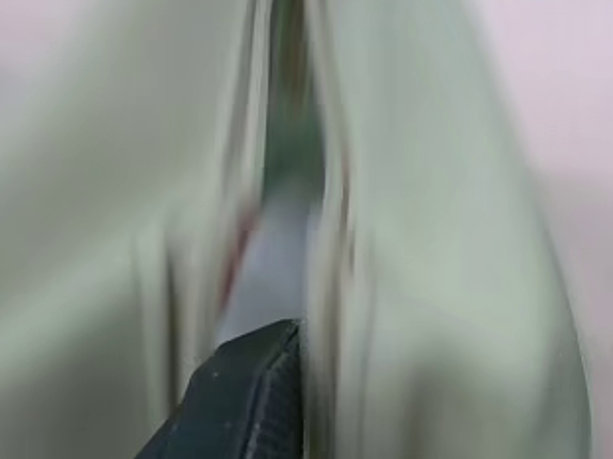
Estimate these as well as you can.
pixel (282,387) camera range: 0.082 m
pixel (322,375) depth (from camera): 0.090 m
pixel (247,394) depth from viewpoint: 0.076 m
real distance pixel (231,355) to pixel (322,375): 0.012 m
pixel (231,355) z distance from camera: 0.083 m
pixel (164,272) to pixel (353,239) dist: 0.025 m
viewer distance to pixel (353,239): 0.099 m
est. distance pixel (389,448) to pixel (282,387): 0.016 m
